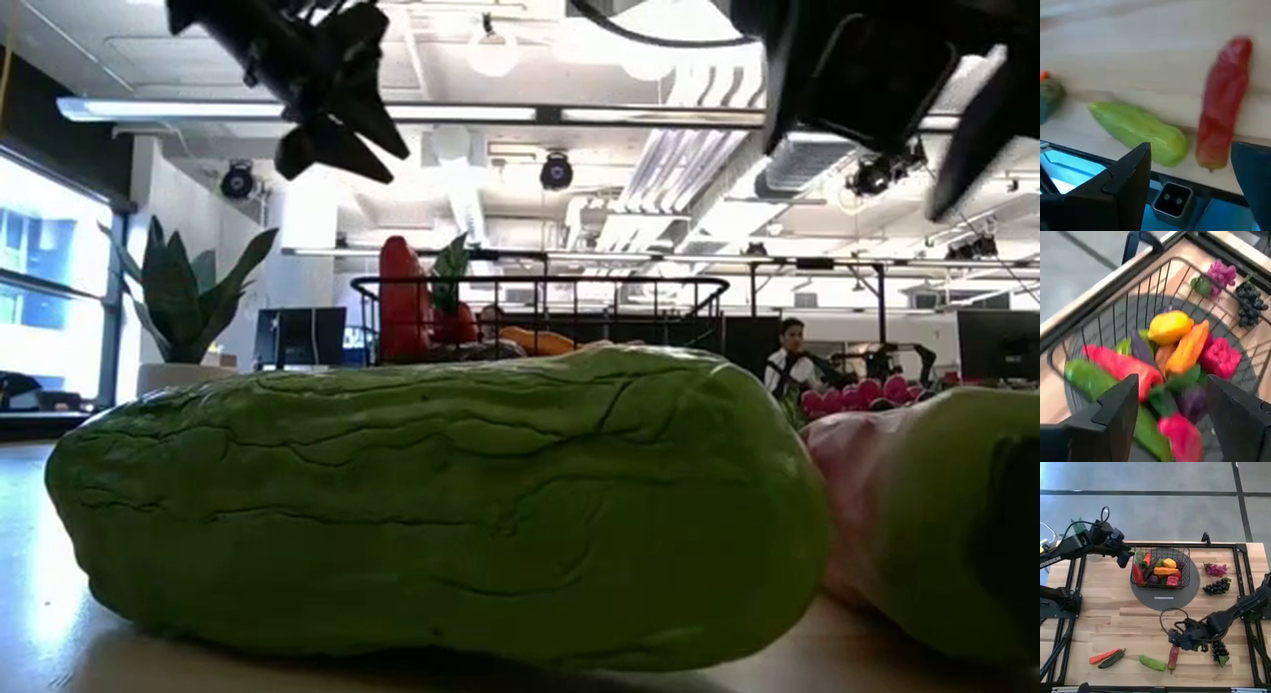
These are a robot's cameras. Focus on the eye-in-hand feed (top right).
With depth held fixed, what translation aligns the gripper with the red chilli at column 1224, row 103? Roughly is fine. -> 3 cm to the right and 1 cm up in the end effector's frame.
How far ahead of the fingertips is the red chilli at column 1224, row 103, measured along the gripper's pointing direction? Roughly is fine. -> About 6 cm.
